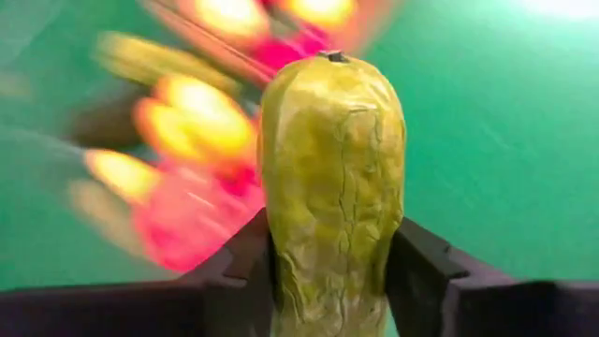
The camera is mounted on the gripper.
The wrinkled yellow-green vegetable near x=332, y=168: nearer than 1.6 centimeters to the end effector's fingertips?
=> no
